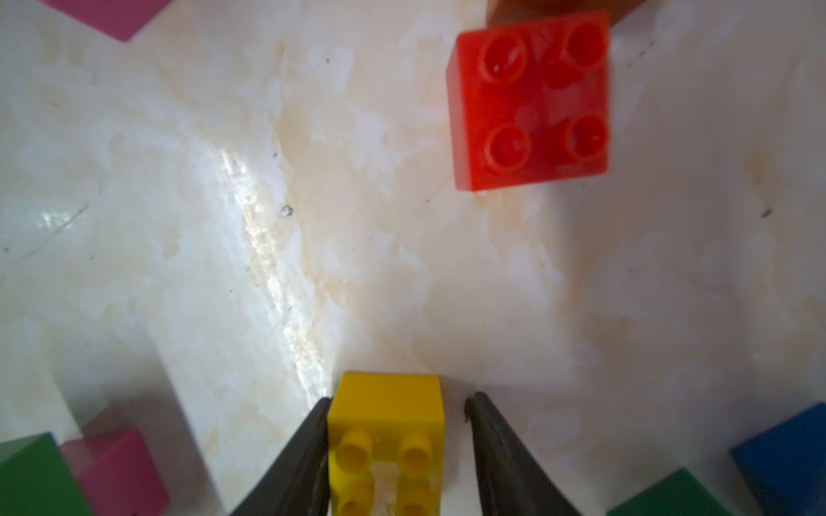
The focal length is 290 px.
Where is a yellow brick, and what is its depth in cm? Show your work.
Position in the image: (385, 418)
Opposite edges: (329, 444), (443, 444)
Size in pixels = 443 - 329 = 114 px
Actual size ≈ 3.2 cm
Distance from the camera = focal length × actual size / size in pixels = 290 × 3.2 / 114 = 8.1 cm
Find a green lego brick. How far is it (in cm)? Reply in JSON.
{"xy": [678, 495], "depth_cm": 9.6}
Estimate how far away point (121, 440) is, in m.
0.10
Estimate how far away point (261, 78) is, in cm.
8.2
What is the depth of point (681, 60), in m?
0.08
